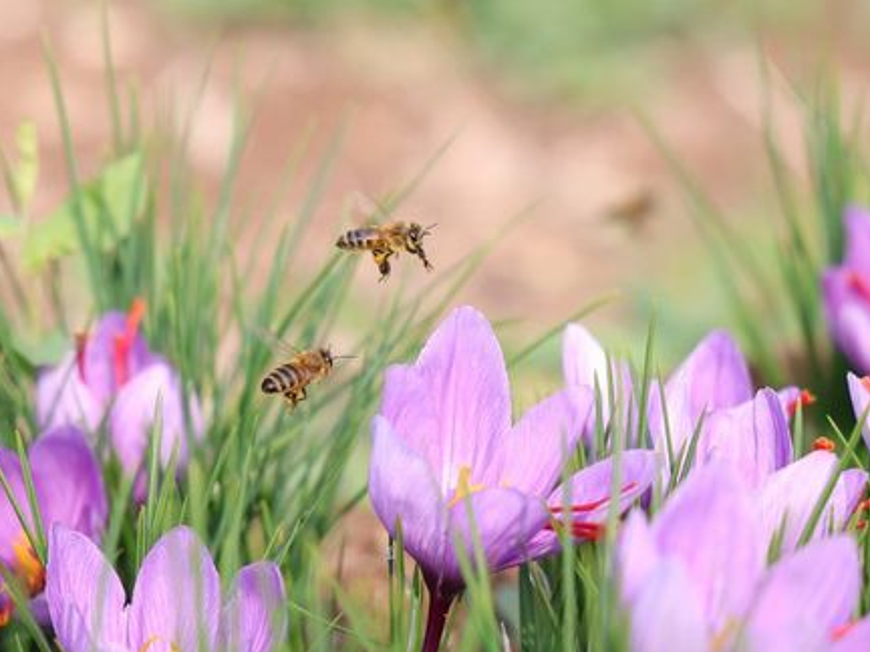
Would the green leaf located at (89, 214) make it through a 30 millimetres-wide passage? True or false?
true
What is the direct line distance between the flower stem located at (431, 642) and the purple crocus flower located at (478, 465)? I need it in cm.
approximately 3 centimetres
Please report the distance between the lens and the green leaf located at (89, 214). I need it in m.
approximately 0.53 metres
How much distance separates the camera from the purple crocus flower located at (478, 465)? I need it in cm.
approximately 39 centimetres
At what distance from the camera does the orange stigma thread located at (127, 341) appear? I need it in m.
approximately 0.48 metres
